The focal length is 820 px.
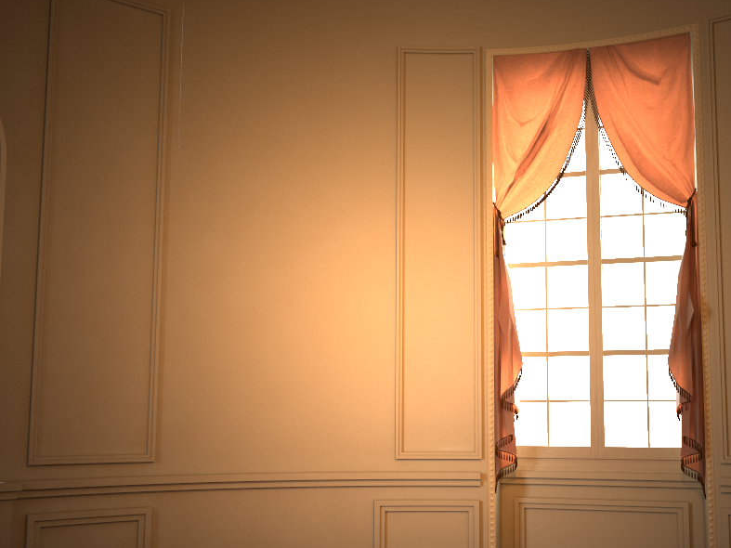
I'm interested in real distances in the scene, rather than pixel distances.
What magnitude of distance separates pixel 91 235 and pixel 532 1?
3.32 metres

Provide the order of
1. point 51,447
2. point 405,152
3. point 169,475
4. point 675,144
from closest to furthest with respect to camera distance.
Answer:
point 51,447, point 169,475, point 675,144, point 405,152

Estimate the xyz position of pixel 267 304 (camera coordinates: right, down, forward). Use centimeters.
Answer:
(-63, 20, 535)

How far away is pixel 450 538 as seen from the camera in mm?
5221

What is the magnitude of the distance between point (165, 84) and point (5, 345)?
187 centimetres

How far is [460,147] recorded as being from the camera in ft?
18.6

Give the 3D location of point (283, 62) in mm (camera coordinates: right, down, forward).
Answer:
(-540, -1401, 5652)

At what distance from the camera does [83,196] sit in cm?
493

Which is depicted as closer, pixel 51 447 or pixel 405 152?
pixel 51 447

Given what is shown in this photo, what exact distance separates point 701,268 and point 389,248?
200cm

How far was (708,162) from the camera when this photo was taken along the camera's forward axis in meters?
5.14

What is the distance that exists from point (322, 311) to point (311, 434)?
0.80 meters

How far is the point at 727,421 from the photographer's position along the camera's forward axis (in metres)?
4.82

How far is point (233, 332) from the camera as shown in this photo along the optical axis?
5242mm

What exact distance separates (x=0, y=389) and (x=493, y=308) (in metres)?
2.99

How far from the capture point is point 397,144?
18.7 feet

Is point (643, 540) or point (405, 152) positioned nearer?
point (643, 540)

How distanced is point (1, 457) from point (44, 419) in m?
0.29

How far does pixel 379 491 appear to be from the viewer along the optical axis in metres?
5.27

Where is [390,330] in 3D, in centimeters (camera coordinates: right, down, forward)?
(17, 37, 546)

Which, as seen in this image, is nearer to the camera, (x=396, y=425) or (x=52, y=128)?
(x=52, y=128)

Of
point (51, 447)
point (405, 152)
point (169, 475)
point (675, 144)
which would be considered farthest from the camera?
point (405, 152)

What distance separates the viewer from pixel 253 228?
5401 mm
